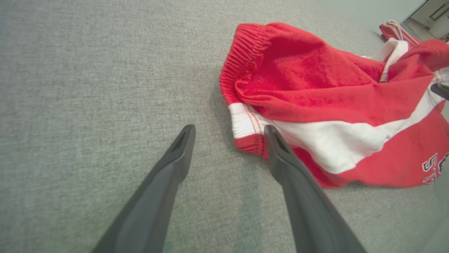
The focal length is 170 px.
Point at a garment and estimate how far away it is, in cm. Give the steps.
Location: (315, 95)
Opposite edges: (334, 48), (336, 188)
Size in pixels = √((336 − 334)² + (188 − 48)²) = 140 px
Physical size ≈ 10.0 cm
Depth = focal length × physical size ÷ size in pixels = 170 × 10.0 ÷ 140 = 12.1 cm
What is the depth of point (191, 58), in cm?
13.6
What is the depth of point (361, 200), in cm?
13.3
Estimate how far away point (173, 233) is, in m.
0.083
